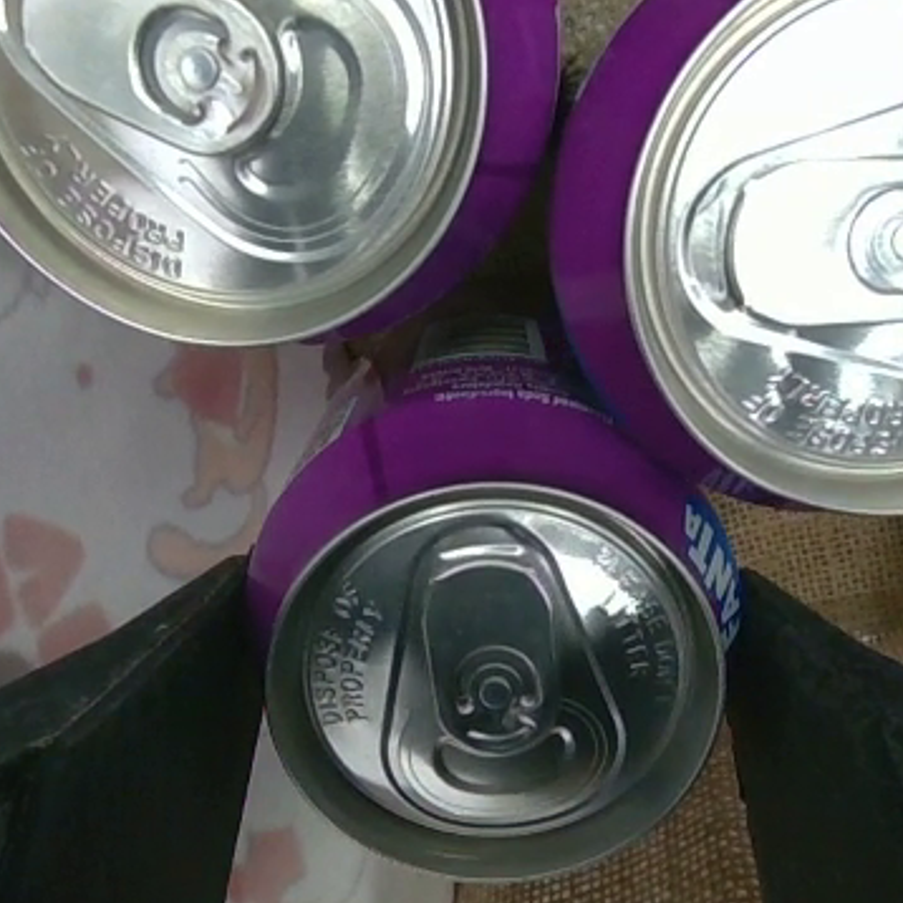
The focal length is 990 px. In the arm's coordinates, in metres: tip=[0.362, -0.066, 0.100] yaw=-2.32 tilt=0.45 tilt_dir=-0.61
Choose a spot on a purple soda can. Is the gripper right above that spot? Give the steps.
Purple soda can: at (493, 599)
Where the gripper would land: (494, 586)
Gap right in the image ≈ 0.004 m
Gap up in the image ≈ 0.027 m
Image right, in the arm's axes = (cos(yaw), sin(yaw)) = (cos(-2.32), sin(-2.32)) = (-0.681, -0.732)
Image up, in the arm's axes = (-sin(yaw), cos(yaw)) = (0.732, -0.681)
Move = gap right · image right + gap up · image up = 0.004 · (-0.681, -0.732) + 0.027 · (0.732, -0.681) = (0.017, -0.021) m
Goal = tip + move = (0.362, -0.066) + (0.017, -0.021) = (0.379, -0.087) m
Length of the move = √(0.017² + (-0.021)²) = 0.027 m
Lined up (within 0.02 m)? 0.027 ≥ 0.02, so no
